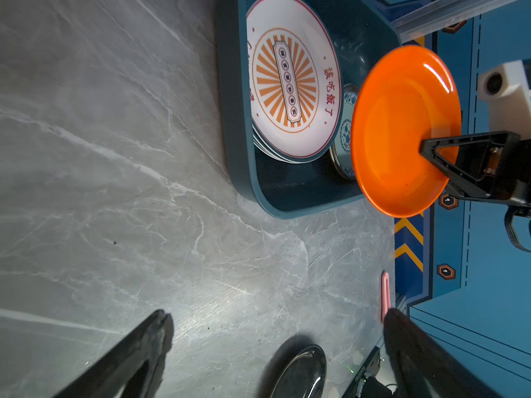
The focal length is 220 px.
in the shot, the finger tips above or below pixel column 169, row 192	below
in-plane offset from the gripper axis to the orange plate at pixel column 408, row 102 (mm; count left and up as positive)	(-138, 64)
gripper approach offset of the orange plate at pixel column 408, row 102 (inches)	7
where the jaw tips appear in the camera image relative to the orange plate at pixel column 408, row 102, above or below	below
